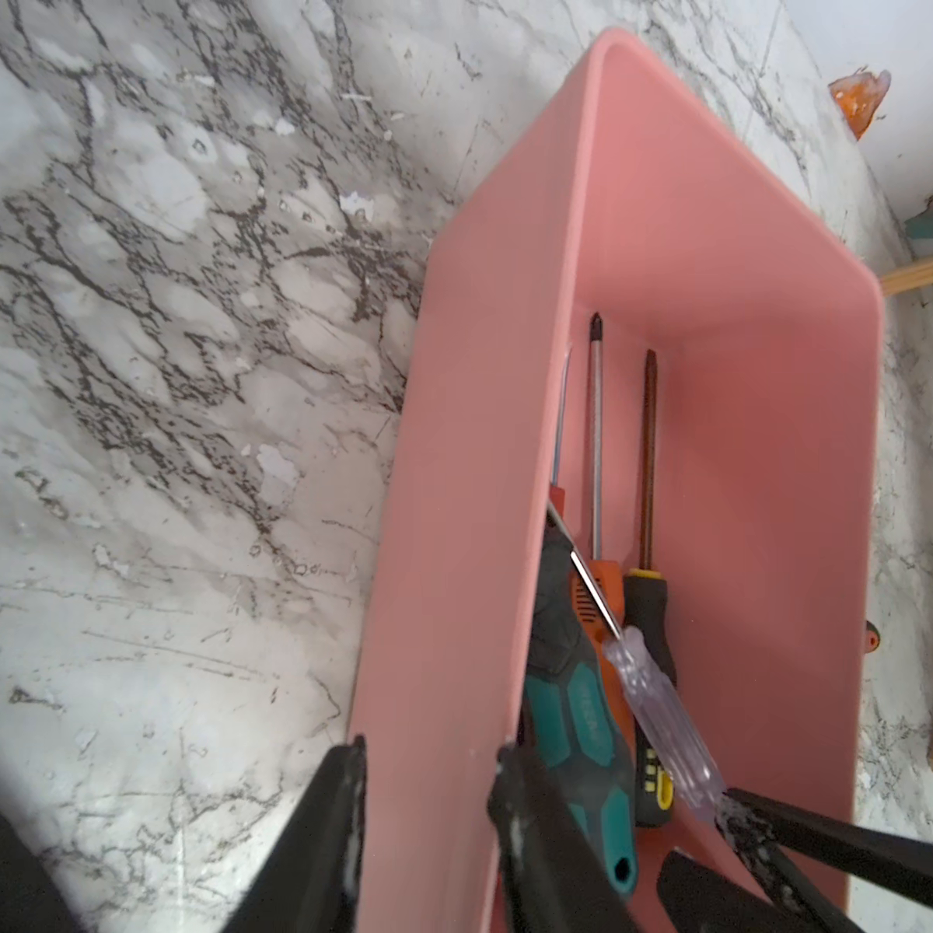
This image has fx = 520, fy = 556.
> Align with the pink storage box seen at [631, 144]: left or right?
Options: right | left
right
> What lateral offset do the fingertips have to make up to be aligned with the screwdriver seen at [647, 594]?
Options: left by 90 millimeters | right by 90 millimeters
right by 90 millimeters
> How much more forward travel do the fingers need to be level with the screwdriver seen at [647, 594]?
Options: 315 millimeters | 64 millimeters | 185 millimeters | 109 millimeters
109 millimeters
> What forward distance along the gripper's pointing direction separates the fingertips from the pink storage box?
Options: 185 millimeters | 60 millimeters | 324 millimeters | 105 millimeters
105 millimeters
